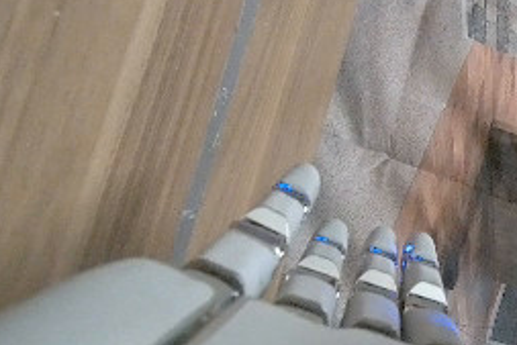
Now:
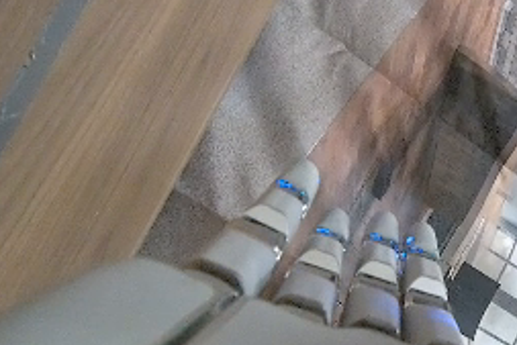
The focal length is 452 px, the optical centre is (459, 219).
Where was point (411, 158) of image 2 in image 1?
[473, 240]
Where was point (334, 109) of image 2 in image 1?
[390, 217]
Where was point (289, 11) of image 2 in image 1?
[331, 140]
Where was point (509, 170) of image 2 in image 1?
out of view
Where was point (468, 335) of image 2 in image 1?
out of view
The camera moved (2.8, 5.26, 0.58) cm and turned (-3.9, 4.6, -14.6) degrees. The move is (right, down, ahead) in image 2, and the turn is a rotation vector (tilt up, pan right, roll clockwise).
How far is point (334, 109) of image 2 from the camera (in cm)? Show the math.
In image 1: (390, 217)
Lens distortion: small, but non-square pixels can throw off triangulation
Depth by eye ~ 51.2 cm
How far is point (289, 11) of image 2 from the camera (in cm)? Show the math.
In image 1: (331, 140)
Lens distortion: small, but non-square pixels can throw off triangulation
Depth by eye ~ 49.7 cm
